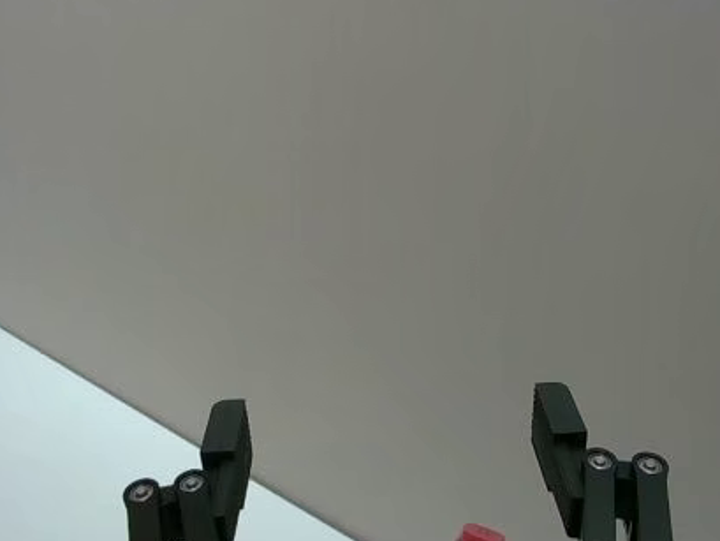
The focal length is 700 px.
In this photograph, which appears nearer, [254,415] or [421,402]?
[421,402]

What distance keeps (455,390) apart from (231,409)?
19.0 centimetres

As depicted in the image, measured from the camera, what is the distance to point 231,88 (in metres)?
0.356

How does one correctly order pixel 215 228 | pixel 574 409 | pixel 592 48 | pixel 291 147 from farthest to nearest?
pixel 215 228
pixel 291 147
pixel 592 48
pixel 574 409

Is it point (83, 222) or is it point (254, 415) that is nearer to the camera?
point (254, 415)

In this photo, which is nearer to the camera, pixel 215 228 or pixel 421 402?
pixel 421 402

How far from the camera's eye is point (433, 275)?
0.320m

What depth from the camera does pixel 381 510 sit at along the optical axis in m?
0.384

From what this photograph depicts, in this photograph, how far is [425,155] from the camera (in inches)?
11.95

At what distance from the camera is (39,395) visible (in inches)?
19.19

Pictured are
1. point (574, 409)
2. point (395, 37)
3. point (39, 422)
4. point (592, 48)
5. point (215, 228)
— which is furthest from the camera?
point (39, 422)

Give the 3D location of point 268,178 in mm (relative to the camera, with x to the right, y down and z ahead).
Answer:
(-48, -48, 360)

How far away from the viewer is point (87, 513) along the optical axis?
0.401 meters

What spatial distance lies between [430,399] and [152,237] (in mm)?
201

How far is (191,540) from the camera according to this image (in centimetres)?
13.5

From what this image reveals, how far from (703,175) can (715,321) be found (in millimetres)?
55

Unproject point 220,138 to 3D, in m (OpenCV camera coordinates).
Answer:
(-0.075, -0.072, 0.372)

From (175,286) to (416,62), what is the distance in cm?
21.8

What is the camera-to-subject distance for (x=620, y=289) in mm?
272

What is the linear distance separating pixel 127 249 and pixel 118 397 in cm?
11.3

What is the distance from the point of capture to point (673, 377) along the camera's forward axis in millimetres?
270

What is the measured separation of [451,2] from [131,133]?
0.224m

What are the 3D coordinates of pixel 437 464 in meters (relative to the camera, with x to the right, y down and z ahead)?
(0.039, 0.096, 0.352)
